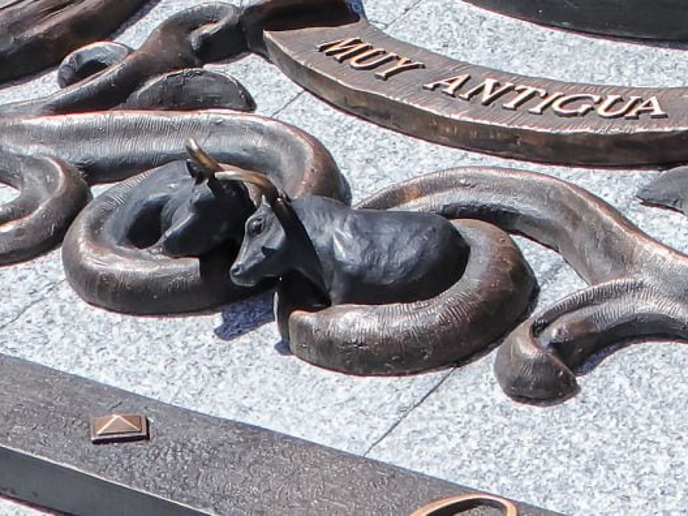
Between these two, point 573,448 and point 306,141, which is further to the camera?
point 306,141

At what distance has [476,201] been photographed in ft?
9.30

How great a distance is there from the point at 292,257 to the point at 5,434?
525 millimetres

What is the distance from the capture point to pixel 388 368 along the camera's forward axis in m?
2.58

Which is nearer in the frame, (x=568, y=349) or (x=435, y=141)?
(x=568, y=349)

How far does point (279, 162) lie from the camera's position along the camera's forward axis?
304cm

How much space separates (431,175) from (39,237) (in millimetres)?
717

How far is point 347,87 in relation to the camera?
3.22m

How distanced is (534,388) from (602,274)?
11.6 inches

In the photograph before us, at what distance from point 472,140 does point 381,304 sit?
1.85 ft

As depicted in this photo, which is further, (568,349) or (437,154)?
(437,154)

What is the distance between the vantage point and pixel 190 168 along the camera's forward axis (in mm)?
2721

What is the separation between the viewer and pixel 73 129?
10.5 feet

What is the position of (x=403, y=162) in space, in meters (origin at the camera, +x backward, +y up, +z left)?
(-3.08, 0.18, -0.11)

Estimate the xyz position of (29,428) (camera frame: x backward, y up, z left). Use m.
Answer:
(-2.48, -0.25, 0.47)

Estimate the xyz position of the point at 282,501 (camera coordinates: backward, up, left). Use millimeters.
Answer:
(-2263, -331, 84)

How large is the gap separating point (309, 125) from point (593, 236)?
73 centimetres

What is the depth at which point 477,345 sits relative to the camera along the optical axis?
8.50 feet

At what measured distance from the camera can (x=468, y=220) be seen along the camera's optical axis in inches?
109

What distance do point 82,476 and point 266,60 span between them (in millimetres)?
1343

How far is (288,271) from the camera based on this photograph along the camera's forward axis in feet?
8.82
